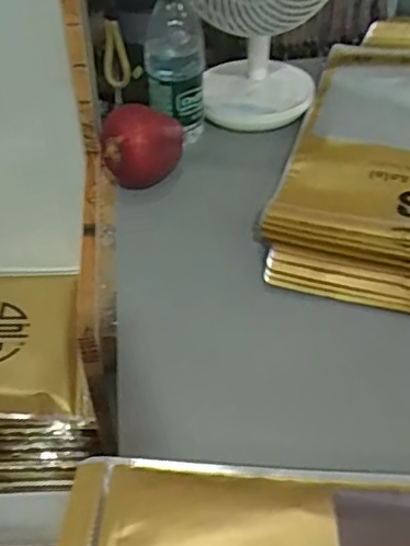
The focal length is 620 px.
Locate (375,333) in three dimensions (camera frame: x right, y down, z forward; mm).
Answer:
(133, 48, 501)

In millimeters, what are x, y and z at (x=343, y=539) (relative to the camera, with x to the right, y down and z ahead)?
(77, 150, 355)

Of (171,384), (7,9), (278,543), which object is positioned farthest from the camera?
(7,9)

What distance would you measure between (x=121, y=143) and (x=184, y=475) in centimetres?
32.8

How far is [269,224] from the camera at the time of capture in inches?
21.40

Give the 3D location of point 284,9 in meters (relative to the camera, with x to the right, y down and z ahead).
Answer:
(0.078, -0.264, 0.629)

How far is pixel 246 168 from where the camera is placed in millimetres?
644

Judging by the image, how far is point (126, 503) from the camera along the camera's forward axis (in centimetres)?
36.4

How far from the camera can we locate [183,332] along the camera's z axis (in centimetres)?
51.0

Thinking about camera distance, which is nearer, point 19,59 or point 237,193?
point 237,193

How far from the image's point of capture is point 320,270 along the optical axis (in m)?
0.515

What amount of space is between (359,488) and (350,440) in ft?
0.334

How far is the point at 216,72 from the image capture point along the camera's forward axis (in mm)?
764

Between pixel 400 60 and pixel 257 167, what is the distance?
250mm

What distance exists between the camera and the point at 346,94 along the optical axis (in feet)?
2.314

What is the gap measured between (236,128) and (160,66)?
0.349ft

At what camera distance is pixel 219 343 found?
0.509 m

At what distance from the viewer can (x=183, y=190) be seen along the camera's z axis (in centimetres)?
62.4

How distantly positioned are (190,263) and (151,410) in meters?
0.139

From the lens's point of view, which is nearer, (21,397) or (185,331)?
(185,331)

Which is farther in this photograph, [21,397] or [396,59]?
[396,59]

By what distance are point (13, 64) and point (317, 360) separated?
2.621ft

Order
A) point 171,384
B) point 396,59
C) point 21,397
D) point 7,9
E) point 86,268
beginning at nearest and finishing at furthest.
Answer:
point 171,384 < point 86,268 < point 21,397 < point 396,59 < point 7,9
